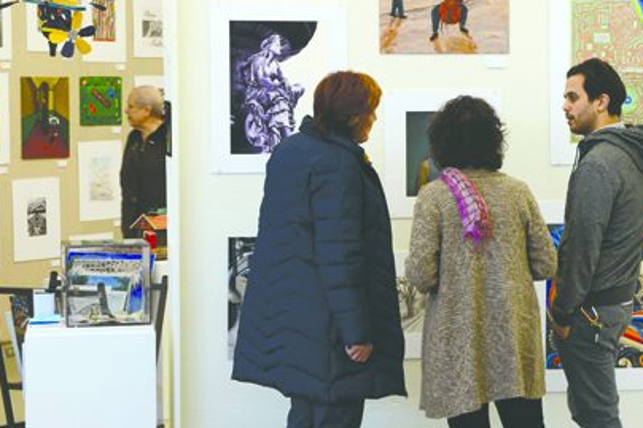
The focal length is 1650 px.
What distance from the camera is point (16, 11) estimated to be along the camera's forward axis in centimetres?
1103

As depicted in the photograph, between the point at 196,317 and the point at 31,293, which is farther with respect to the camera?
the point at 31,293

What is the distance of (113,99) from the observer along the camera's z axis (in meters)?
11.6

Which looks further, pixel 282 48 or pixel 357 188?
pixel 282 48

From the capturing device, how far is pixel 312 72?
6.68 meters

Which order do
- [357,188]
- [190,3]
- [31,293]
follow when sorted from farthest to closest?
[31,293] → [190,3] → [357,188]

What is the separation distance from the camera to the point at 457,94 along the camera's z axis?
6727mm

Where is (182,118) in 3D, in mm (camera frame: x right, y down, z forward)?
(-561, -385, 6668)

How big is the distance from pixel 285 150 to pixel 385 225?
1.43 ft

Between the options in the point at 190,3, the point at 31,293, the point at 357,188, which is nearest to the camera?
the point at 357,188

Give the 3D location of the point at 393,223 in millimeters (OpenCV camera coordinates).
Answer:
(295, 39, 6720)

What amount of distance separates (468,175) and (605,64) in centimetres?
71

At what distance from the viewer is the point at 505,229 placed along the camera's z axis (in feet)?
19.0

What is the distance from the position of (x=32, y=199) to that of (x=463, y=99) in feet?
19.5

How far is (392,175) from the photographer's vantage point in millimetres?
6709

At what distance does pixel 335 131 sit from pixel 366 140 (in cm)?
39

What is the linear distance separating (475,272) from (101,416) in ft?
4.87

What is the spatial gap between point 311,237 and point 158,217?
3.20m

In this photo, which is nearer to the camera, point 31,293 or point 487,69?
point 487,69

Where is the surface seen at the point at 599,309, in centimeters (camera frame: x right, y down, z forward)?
(101, 35, 597)

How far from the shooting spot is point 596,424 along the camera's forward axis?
6028mm

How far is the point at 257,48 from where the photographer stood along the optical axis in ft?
21.8

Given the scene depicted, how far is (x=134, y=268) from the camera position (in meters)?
6.26
